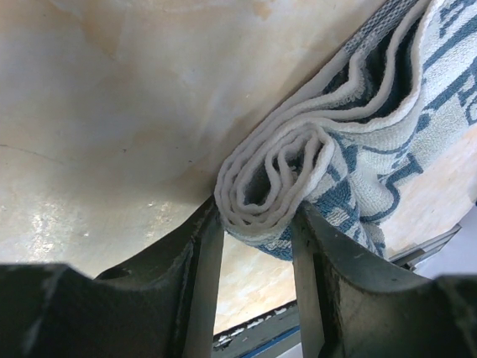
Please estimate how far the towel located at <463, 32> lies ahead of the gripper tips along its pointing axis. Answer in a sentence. Along where the gripper points, the separation between its tips and the towel located at <463, 32> is 5.2 centimeters.
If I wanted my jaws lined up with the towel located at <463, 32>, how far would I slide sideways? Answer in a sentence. The sideways correction needed to align the end effector with the towel located at <463, 32> is 8.5 centimeters to the right.
